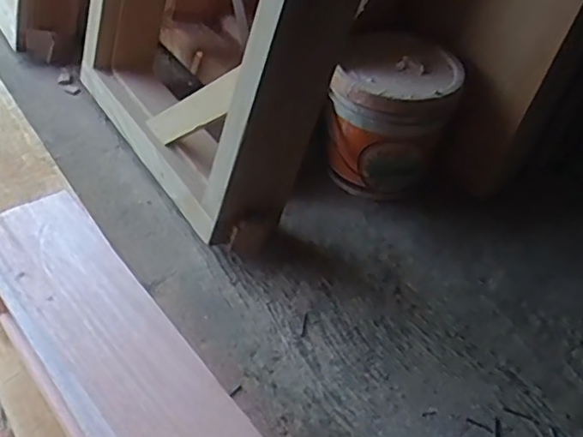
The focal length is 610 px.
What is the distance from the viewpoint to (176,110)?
89.2cm

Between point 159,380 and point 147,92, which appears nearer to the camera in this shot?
point 159,380

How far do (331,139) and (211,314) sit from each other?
0.324 meters

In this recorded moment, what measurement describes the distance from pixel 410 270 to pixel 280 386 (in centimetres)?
26.7

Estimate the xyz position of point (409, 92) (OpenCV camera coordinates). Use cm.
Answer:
(16.2, -17.2, 83.9)

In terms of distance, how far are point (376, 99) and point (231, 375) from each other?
41.0 centimetres

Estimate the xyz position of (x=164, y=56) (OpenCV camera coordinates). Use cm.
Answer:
(-25.1, -32.1, 120.8)

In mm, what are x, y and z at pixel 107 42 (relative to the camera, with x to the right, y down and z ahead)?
(-312, -299, 1038)

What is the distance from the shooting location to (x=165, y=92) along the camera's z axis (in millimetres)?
1025

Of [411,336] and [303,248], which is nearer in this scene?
[411,336]

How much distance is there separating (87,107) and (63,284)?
1.890ft

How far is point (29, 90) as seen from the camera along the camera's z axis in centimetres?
111.7

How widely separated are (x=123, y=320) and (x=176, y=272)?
10.68 inches

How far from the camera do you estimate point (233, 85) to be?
764 mm

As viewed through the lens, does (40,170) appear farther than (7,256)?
Yes

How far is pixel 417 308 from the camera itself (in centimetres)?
83.1

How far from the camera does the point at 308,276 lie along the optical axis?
0.851 meters

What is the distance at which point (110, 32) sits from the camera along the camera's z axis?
1033mm

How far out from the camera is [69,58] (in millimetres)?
1158

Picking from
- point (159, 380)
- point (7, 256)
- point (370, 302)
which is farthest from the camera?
point (370, 302)

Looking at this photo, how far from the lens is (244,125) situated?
0.727 m

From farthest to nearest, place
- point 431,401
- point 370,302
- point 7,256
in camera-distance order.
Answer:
point 370,302
point 431,401
point 7,256

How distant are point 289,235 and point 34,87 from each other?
583 mm
